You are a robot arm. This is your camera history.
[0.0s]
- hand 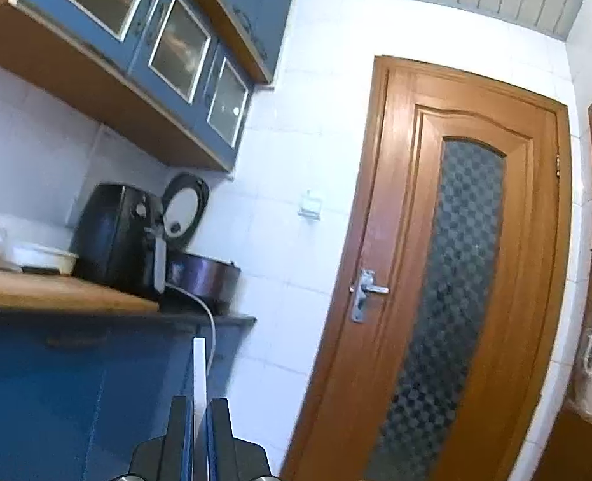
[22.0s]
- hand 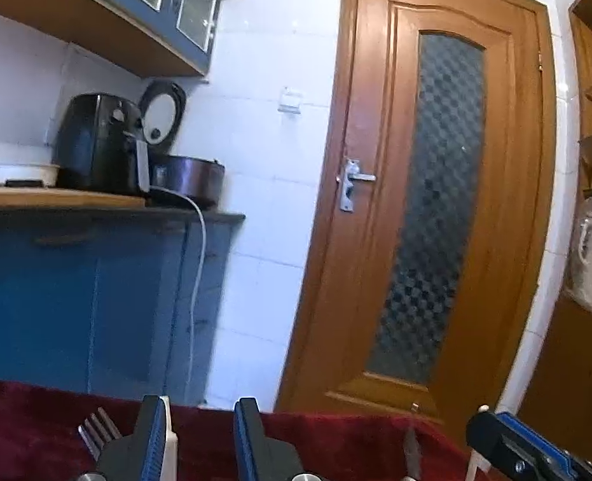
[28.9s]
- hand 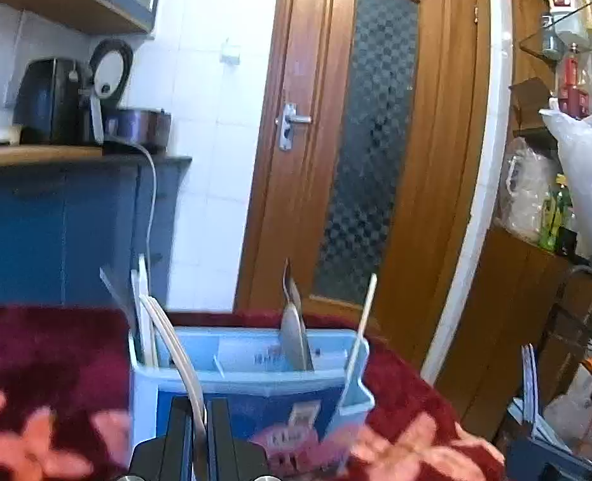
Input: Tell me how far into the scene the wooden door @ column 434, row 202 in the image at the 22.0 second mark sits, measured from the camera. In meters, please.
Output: 1.32
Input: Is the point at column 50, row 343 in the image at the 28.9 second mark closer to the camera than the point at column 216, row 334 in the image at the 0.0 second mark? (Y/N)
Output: Y
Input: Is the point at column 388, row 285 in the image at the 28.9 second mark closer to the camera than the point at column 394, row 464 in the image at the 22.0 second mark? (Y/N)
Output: N
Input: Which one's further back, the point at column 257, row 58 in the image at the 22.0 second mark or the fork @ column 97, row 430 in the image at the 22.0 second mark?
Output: point at column 257, row 58 in the image at the 22.0 second mark
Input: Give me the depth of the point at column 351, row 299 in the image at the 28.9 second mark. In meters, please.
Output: 1.58
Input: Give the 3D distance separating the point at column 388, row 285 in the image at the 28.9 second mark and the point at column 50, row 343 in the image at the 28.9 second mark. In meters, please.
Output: 1.35
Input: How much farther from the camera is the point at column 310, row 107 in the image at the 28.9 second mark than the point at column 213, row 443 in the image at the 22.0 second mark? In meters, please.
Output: 1.09
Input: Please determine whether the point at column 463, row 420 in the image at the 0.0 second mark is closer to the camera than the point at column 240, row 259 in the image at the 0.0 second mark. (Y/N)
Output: Y
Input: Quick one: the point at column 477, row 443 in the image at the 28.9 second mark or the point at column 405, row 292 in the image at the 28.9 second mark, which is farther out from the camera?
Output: point at column 405, row 292 in the image at the 28.9 second mark
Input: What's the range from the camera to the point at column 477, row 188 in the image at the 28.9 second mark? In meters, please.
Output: 1.46
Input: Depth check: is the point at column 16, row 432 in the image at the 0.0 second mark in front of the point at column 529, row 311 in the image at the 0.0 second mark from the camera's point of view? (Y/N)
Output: Y
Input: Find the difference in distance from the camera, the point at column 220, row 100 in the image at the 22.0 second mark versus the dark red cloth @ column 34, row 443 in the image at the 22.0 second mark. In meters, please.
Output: 1.19
